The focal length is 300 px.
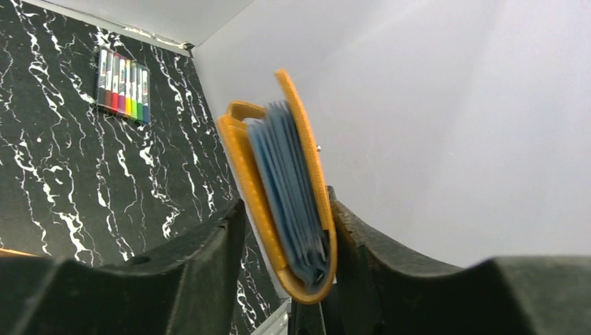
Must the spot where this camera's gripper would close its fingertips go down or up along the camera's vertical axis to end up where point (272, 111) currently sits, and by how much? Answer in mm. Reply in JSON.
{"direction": "up", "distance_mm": 38}

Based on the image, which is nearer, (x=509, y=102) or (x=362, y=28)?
(x=509, y=102)

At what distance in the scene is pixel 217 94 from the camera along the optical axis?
84.3 centimetres

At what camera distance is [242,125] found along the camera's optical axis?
10.8cm

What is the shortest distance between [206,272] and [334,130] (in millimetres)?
632

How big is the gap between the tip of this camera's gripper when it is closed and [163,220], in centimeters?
48.8

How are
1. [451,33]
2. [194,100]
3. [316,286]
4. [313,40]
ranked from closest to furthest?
[316,286], [451,33], [313,40], [194,100]

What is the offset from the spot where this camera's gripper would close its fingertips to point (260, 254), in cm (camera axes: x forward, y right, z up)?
(61.1, -7.3, -19.4)

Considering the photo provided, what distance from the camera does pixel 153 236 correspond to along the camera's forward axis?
1.765ft

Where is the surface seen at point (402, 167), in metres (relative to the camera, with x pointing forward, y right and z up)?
(0.620, 0.232, 0.005)

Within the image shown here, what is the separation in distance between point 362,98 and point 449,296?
0.648 metres

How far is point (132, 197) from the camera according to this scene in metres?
0.533

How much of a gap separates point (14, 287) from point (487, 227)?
0.661 metres

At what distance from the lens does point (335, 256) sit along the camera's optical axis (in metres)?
0.101

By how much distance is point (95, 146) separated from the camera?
0.509m

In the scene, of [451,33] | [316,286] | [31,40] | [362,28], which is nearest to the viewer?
[316,286]

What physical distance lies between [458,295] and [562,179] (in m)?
0.628

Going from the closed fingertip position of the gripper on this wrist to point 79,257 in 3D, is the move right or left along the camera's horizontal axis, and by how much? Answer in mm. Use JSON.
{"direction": "left", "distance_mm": 301}

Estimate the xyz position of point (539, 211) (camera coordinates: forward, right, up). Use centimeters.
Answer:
(51.3, 43.1, -7.1)

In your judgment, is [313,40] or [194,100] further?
[194,100]

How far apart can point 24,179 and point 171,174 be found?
24.6cm

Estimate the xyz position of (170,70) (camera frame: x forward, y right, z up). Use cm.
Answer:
(74.3, -29.7, 24.6)

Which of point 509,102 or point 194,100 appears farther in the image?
point 194,100

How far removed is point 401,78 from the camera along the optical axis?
60.9 centimetres

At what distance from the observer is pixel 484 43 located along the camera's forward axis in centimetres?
53.5

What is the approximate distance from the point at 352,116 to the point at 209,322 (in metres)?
0.626

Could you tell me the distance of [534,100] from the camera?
0.504 meters
